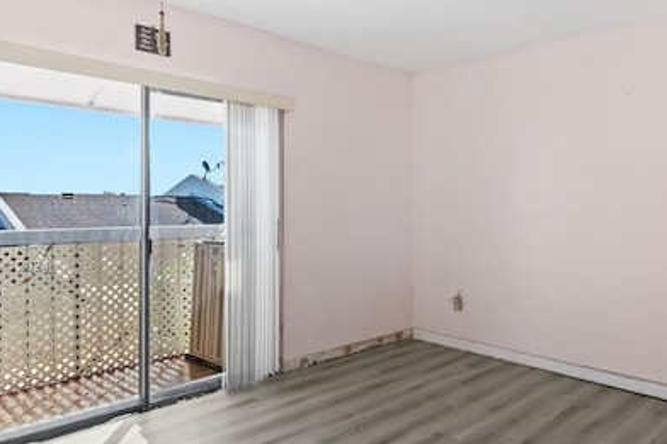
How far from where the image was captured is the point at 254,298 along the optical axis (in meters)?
3.82

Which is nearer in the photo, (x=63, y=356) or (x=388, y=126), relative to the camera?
(x=63, y=356)

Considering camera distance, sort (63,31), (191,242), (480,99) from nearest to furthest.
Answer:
(63,31), (191,242), (480,99)

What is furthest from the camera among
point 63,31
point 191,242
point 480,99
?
point 480,99

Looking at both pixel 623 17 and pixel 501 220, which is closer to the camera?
pixel 623 17

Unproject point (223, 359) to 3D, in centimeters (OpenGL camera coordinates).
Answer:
(-78, -99, -374)

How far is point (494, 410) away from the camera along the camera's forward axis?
3.16 metres

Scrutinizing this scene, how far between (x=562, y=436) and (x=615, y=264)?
1407mm

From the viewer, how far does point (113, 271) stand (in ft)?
11.5

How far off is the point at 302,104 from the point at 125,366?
2.30 m

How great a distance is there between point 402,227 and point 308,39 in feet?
6.10

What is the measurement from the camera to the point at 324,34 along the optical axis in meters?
3.96

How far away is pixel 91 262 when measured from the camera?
135 inches

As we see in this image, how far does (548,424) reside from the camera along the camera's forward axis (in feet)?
9.60

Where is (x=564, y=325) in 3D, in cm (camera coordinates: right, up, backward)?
(178, -80, -385)

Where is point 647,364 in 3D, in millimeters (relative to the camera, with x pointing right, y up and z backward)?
(2168, -985, -3368)

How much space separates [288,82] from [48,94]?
1.60m

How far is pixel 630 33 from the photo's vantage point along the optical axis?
3522 mm

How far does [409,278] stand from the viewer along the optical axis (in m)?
5.04

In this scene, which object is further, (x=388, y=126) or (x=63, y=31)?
(x=388, y=126)

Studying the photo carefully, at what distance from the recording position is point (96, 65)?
314cm

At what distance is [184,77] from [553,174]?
2724 millimetres

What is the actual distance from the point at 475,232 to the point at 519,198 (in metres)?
0.52
